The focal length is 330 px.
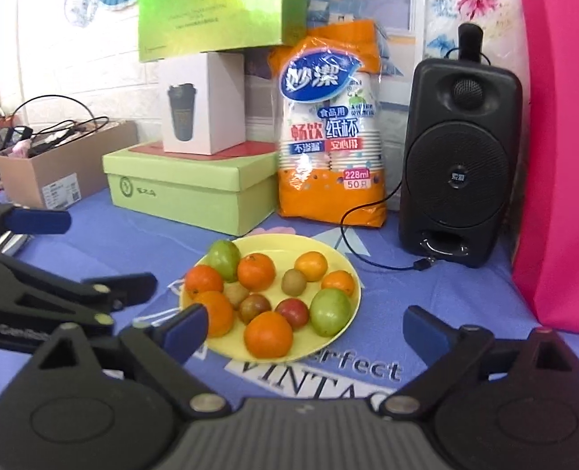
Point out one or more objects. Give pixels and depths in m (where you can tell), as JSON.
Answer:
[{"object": "green box", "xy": [194, 184], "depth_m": 0.427}, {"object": "yellow plate", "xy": [314, 344], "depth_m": 0.289}, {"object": "black speaker", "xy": [459, 164], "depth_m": 0.314}, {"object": "blue-clothed table", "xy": [479, 298], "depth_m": 0.315}, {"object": "trailing cable", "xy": [347, 242]}]

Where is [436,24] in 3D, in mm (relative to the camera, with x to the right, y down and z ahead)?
(194, -282, 347)

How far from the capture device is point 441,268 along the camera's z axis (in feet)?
1.19

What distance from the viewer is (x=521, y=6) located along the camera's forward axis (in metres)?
0.28

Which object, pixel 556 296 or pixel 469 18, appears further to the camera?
pixel 469 18

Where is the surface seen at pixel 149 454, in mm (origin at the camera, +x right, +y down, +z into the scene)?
(-23, 35, 41)

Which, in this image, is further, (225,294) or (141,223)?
(141,223)

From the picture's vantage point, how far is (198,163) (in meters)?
0.42

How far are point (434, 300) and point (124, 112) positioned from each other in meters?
0.72

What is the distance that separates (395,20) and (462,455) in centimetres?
48.0

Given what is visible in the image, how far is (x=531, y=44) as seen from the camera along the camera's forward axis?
25.5cm

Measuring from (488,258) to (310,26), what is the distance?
1.309ft

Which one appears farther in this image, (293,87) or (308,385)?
(293,87)

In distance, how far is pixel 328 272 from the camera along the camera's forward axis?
0.37 metres

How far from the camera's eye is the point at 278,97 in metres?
0.43

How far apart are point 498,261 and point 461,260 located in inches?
2.28

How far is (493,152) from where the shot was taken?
28.9cm

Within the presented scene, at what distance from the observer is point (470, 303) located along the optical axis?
310mm
